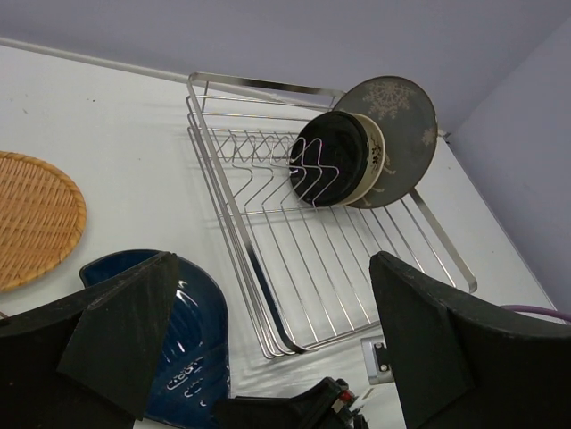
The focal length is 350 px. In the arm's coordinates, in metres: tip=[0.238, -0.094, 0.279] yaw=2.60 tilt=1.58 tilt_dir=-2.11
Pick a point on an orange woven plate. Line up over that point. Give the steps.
Orange woven plate: pixel (42, 205)
Going straight down, the gripper lands at: (180, 392)
Error right in the picture ≈ -0.189 m
Error up in the picture ≈ 0.180 m
Picture right, in the arm's axes = (cos(yaw), sin(yaw)) = (cos(2.60), sin(2.60)) = (-0.857, 0.516)
Picture up, in the arm's axes = (-sin(yaw), cos(yaw)) = (-0.516, -0.857)
Move = error right × picture right + error up × picture up = -0.189 × (-0.857, 0.516) + 0.180 × (-0.516, -0.857) = (0.069, -0.252) m
New position = tip + move = (0.238, -0.094) + (0.069, -0.252) = (0.307, -0.346) m
Length of the move = √(0.069² + (-0.252)²) = 0.261 m
Lined up already (within 0.02 m)? 0.261 ≥ 0.02, so no
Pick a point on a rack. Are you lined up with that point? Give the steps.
Rack: pixel (300, 255)
Going straight down, the gripper lands at: (180, 392)
Error right in the picture ≈ 0.139 m
Error up in the picture ≈ 0.205 m
Picture right, in the arm's axes = (cos(yaw), sin(yaw)) = (cos(2.60), sin(2.60)) = (-0.857, 0.516)
Picture up, in the arm's axes = (-sin(yaw), cos(yaw)) = (-0.516, -0.857)
Move = error right × picture right + error up × picture up = 0.139 × (-0.857, 0.516) + 0.205 × (-0.516, -0.857) = (-0.225, -0.104) m
New position = tip + move = (0.238, -0.094) + (-0.225, -0.104) = (0.013, -0.198) m
Length of the move = √((-0.225)² + (-0.104)²) = 0.248 m
Lined up (within 0.02 m)? 0.248 ≥ 0.02, so no
